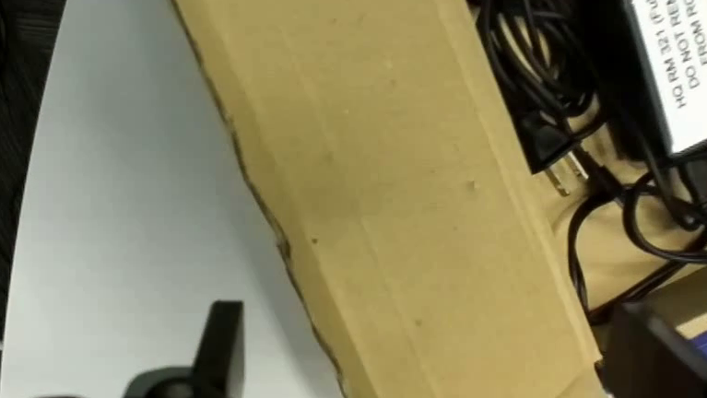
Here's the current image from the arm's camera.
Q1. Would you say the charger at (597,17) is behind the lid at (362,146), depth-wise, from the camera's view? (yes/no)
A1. yes

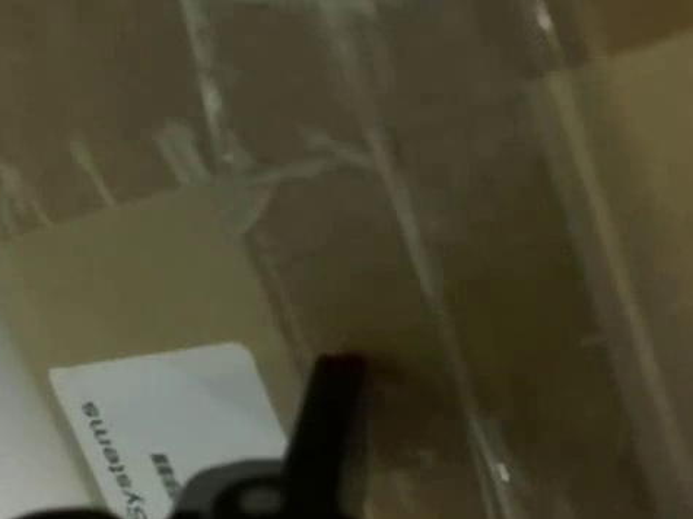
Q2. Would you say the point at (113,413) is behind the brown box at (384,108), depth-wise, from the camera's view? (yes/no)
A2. yes

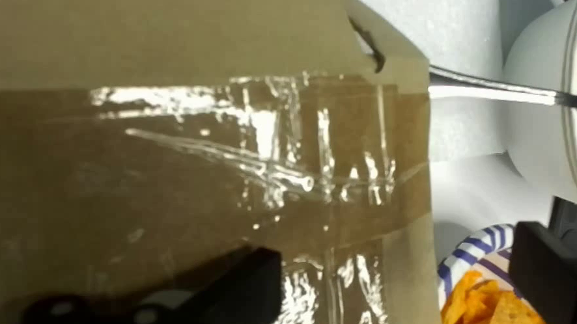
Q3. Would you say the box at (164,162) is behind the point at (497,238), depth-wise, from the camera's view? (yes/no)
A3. no

